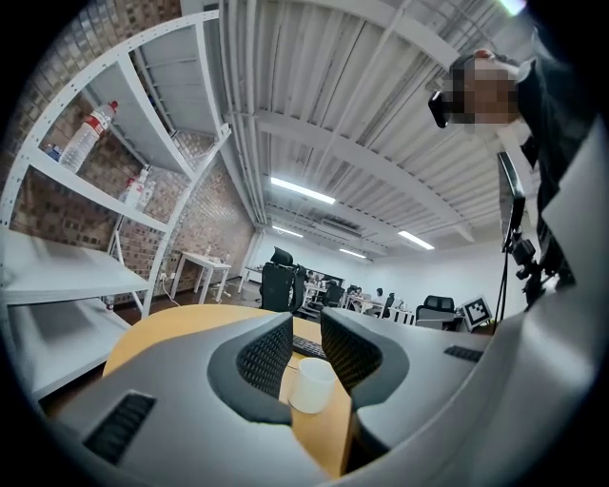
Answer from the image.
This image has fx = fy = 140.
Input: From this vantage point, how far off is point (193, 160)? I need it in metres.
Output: 1.26 metres.
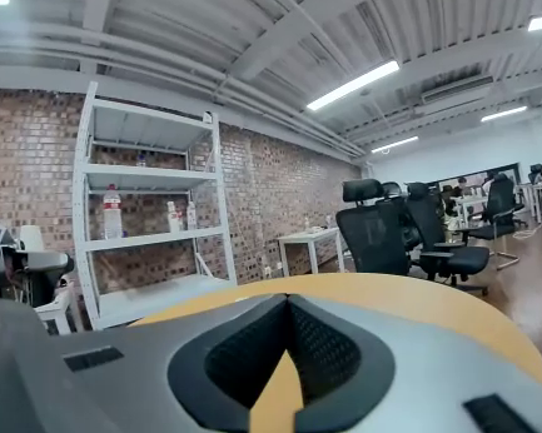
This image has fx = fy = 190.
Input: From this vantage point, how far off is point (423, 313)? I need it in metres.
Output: 0.33 metres.
